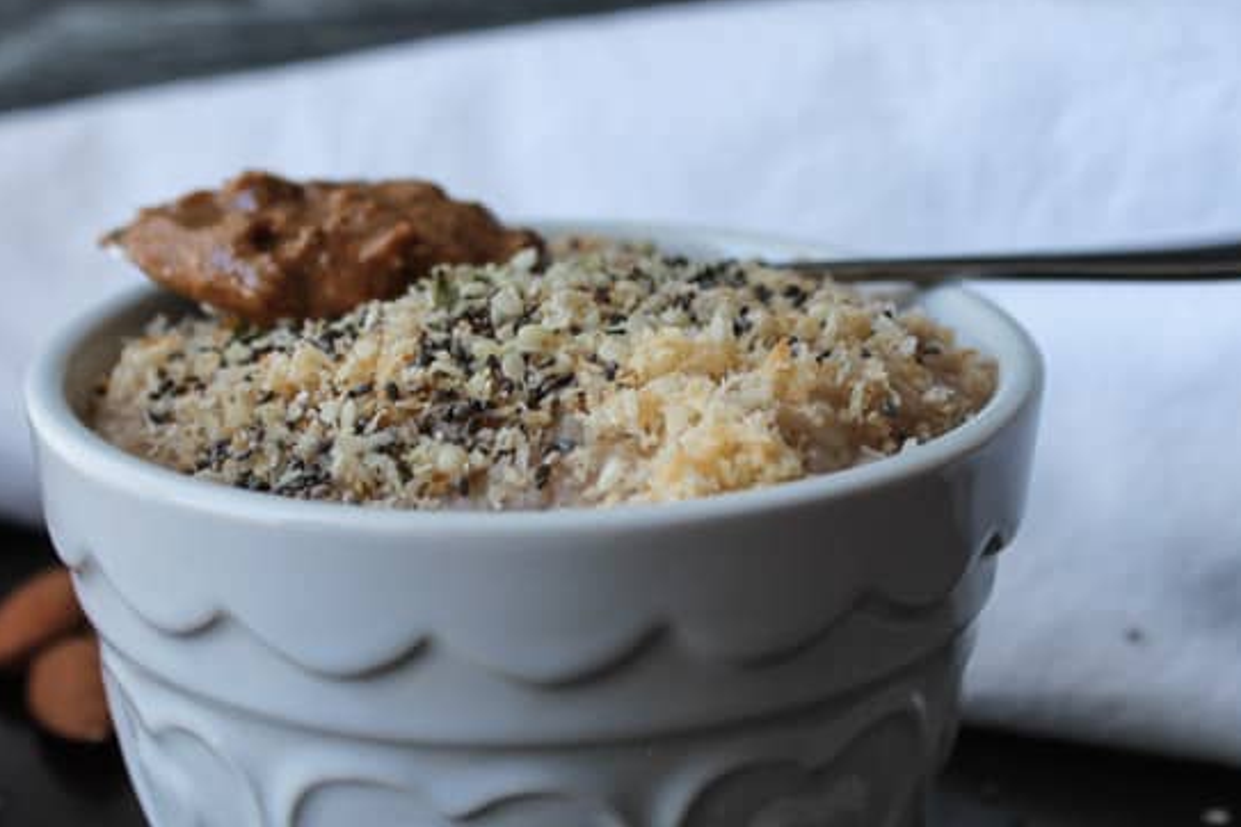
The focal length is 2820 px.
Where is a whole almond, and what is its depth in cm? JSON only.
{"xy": [28, 620], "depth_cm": 43.4}
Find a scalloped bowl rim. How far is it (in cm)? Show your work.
Pixel: (519, 522)
Endpoints: (39, 439), (1041, 384)
Span in the image = √((1041 - 39)² + (439 - 384)²) = 1004 px
Real span ≈ 10.9 cm
Distance = focal length · real span / span in the image = 2820 · 10.9 / 1004 = 30.6 cm
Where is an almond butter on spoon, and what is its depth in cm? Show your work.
Pixel: (309, 245)
Endpoints: (103, 241), (538, 236)
Span in the image = √((538 - 103)² + (241 - 236)²) = 435 px
Real span ≈ 5.5 cm
Distance = focal length · real span / span in the image = 2820 · 5.5 / 435 = 35.7 cm
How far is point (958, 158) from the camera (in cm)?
46.4
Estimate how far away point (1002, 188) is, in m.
0.460
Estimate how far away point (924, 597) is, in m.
0.306
